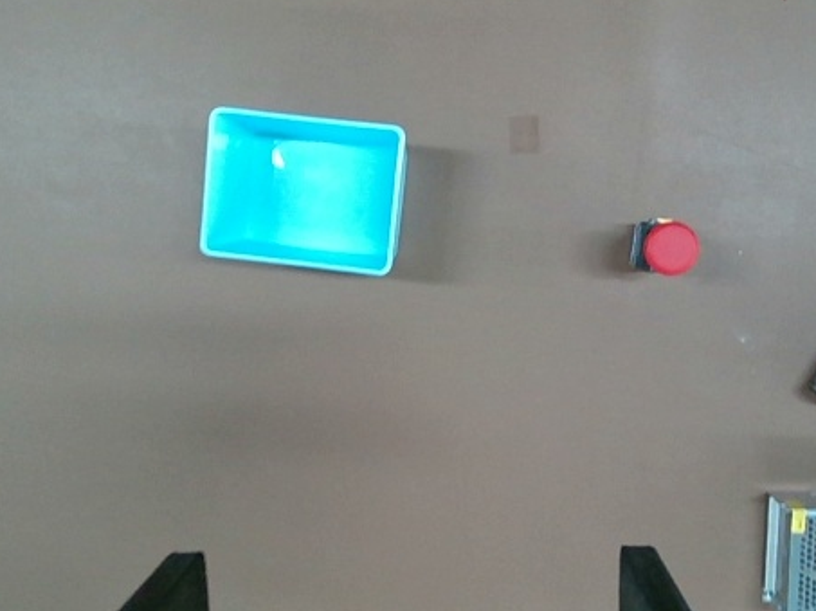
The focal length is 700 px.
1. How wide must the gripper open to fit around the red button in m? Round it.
0.04 metres
